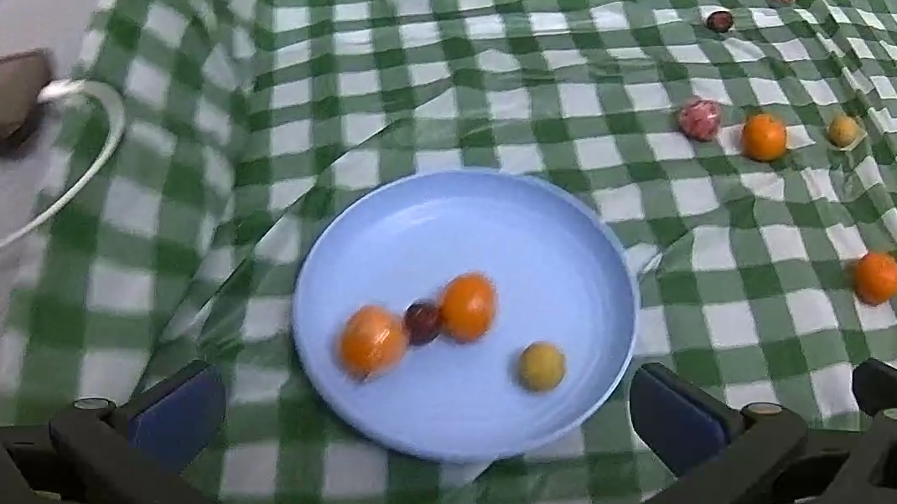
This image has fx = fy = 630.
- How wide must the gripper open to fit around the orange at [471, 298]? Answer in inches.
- roughly 1.2 inches
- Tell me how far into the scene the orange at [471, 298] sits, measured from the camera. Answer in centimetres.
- roughly 35.0 centimetres
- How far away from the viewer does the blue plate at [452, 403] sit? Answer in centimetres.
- roughly 33.6 centimetres
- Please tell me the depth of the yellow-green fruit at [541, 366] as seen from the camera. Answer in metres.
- roughly 0.331 metres
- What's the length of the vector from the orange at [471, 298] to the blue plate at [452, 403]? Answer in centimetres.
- roughly 6.1 centimetres
